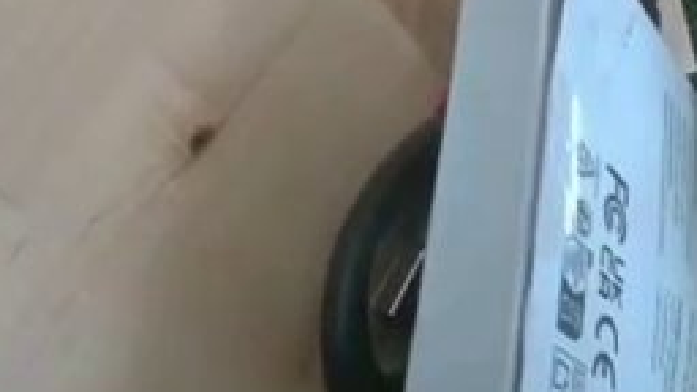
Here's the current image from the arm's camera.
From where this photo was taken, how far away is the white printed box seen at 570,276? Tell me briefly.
About 0.101 m from the camera.
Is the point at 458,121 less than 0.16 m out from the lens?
Yes
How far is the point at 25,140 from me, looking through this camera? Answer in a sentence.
I'd estimate 0.112 m.
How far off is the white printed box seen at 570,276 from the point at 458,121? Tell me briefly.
approx 0.025 m
